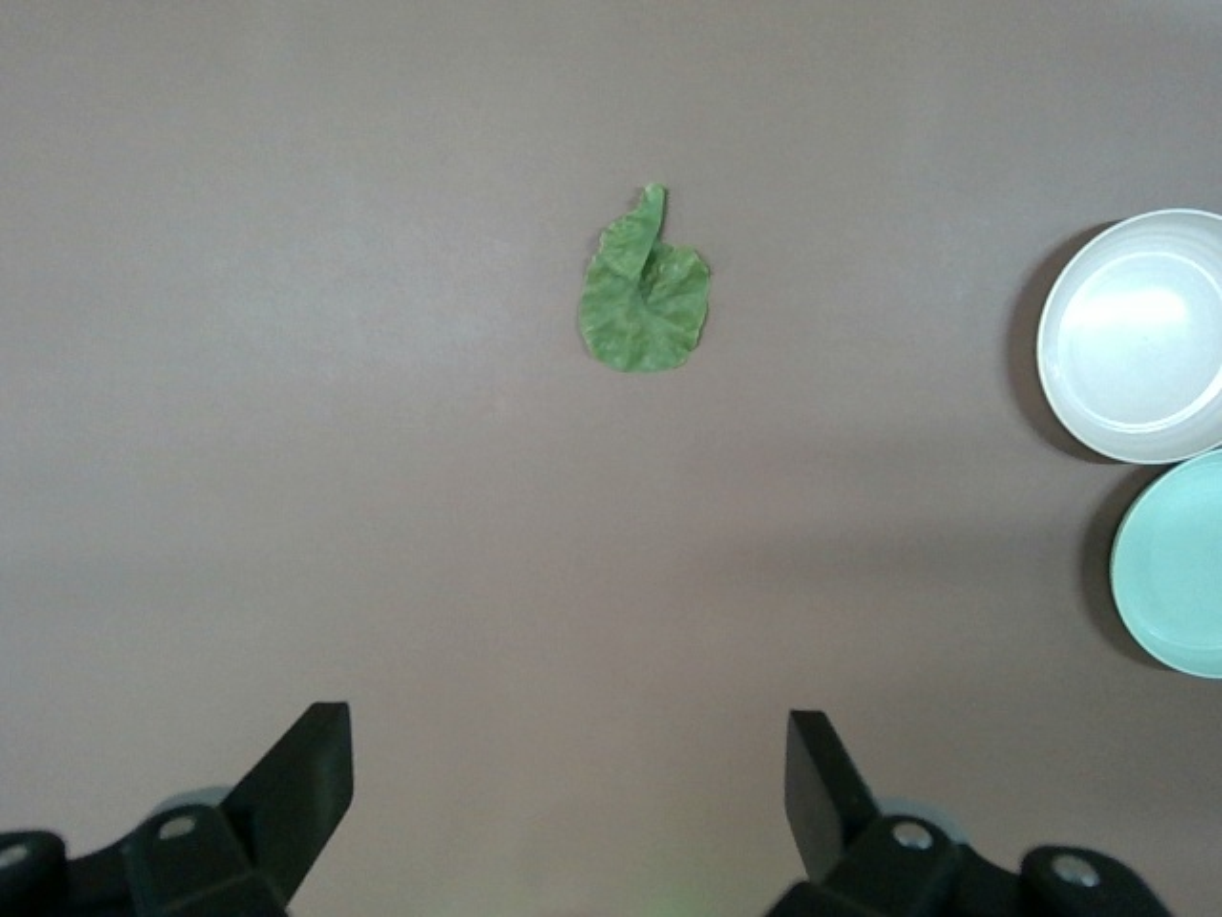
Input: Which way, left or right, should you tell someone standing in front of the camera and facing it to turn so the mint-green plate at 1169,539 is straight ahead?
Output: left
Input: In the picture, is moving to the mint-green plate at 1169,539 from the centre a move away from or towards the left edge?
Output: away from
